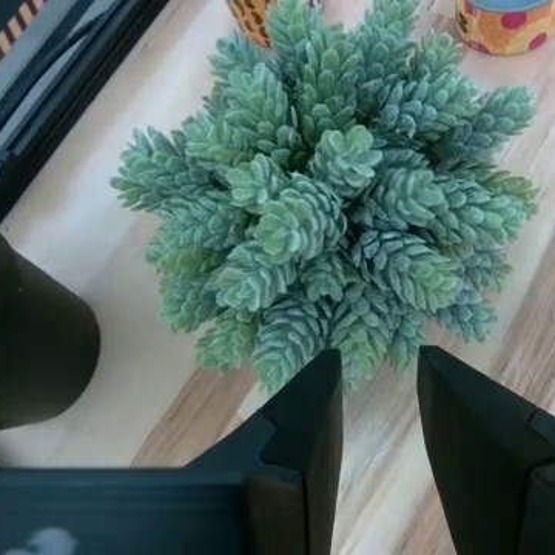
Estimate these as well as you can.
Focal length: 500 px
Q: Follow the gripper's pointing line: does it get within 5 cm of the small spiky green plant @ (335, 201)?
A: yes
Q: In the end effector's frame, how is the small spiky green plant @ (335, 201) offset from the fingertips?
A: left: 0.9 cm, up: 2.8 cm and forward: 5.0 cm
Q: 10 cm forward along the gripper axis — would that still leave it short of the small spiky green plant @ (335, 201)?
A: no
